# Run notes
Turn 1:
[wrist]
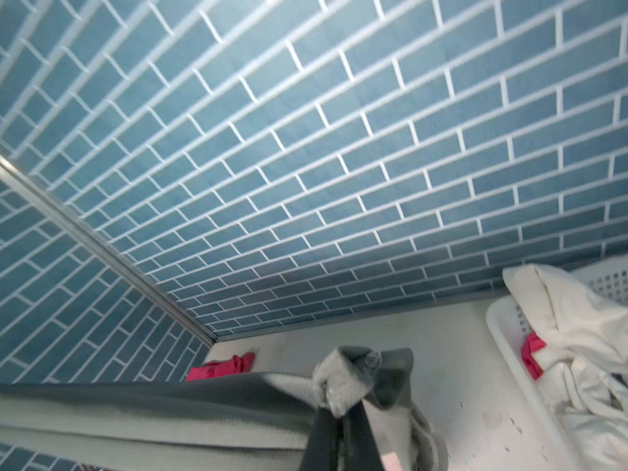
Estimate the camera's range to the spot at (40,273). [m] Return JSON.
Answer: {"answer_m": 0.67}
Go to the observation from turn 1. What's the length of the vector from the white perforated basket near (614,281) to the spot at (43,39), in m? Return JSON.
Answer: {"answer_m": 0.94}
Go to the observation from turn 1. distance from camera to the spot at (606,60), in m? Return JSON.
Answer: {"answer_m": 0.31}
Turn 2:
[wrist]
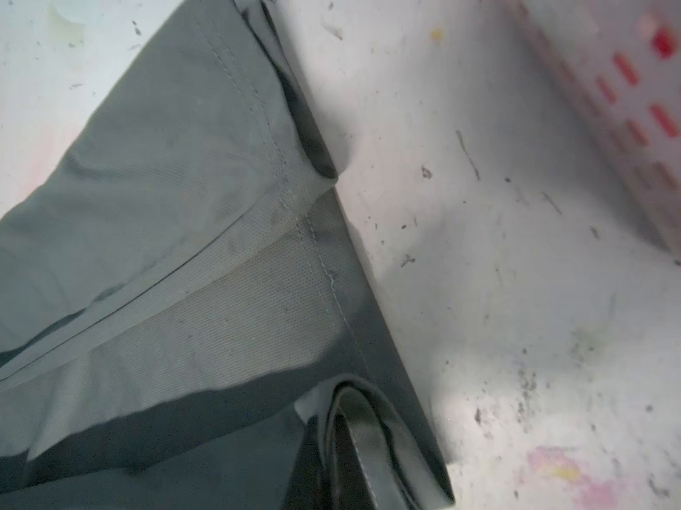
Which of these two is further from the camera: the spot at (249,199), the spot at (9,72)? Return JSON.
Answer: {"answer": "spot at (9,72)"}
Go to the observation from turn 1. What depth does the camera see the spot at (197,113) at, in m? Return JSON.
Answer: {"answer_m": 0.48}
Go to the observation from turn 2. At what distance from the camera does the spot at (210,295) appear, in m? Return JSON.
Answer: {"answer_m": 0.13}
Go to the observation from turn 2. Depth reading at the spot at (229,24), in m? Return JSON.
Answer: {"answer_m": 0.12}
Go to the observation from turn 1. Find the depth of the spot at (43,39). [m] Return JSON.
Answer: {"answer_m": 0.47}
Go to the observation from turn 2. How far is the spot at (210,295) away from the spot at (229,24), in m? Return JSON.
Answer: {"answer_m": 0.11}
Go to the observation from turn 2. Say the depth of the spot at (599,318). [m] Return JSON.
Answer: {"answer_m": 0.10}
